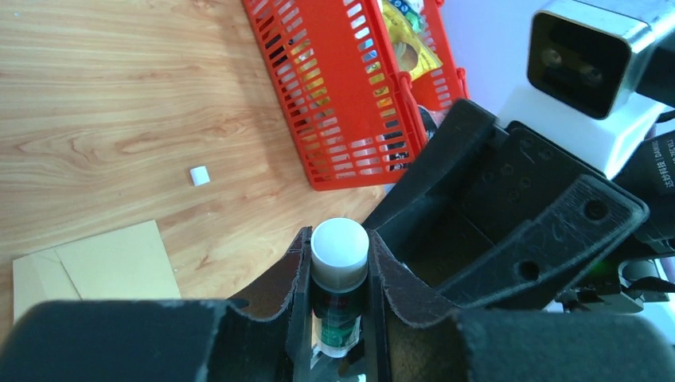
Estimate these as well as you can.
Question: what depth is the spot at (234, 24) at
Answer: Depth: 55.1cm.

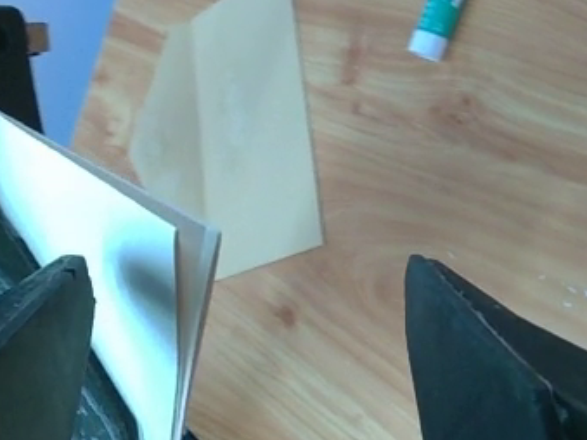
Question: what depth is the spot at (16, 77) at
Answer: Depth: 19.3cm.

